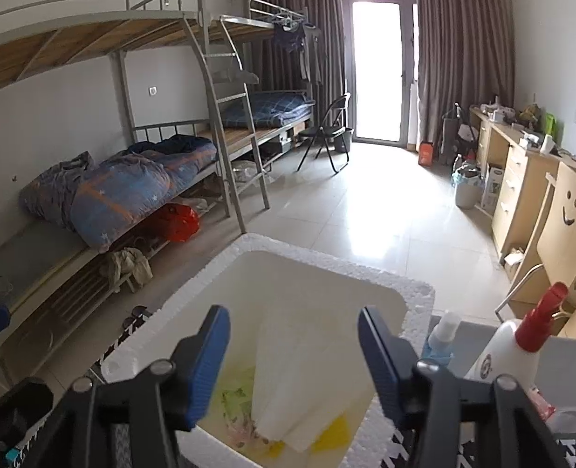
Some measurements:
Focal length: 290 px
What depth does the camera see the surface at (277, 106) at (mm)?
3000 millimeters
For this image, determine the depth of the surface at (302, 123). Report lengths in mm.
3179 millimeters
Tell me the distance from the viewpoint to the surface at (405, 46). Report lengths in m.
2.694 meters
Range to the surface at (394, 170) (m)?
2.739 meters
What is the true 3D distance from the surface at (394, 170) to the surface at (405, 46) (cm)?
165.6 centimeters
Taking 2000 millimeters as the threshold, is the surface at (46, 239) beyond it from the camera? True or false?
false
